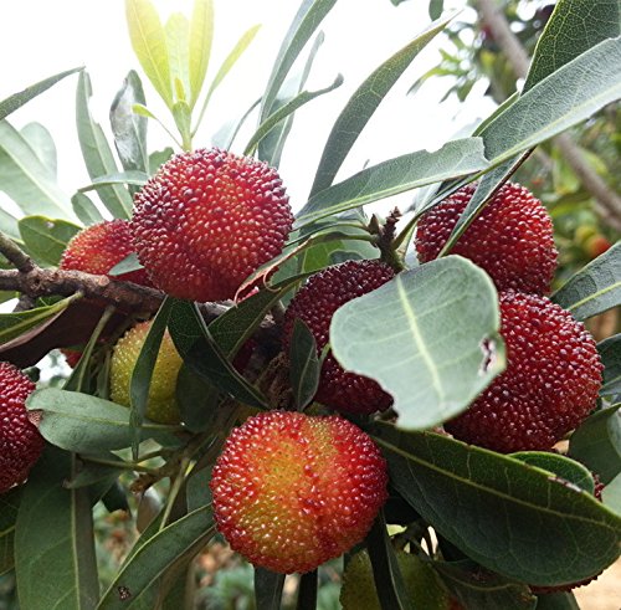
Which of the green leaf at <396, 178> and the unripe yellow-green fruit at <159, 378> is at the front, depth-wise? the green leaf
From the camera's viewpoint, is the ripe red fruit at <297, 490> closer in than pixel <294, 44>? yes
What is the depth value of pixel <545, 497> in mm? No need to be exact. approximately 170 millimetres
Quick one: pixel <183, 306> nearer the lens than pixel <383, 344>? no
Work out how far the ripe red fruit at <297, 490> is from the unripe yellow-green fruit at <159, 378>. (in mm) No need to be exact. approximately 52 millimetres
